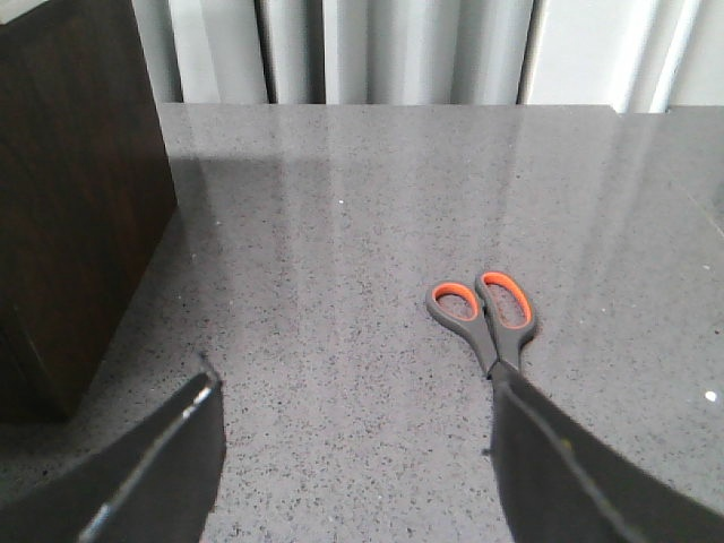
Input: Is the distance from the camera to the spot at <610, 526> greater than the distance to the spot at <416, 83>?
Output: no
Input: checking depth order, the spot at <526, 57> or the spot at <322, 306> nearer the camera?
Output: the spot at <322, 306>
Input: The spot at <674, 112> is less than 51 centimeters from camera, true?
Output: no
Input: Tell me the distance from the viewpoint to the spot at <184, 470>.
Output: 9 centimeters
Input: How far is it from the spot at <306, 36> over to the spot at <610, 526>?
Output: 70 centimeters
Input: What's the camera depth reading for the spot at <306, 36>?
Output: 69 centimeters
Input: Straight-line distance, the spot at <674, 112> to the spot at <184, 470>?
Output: 78 centimeters
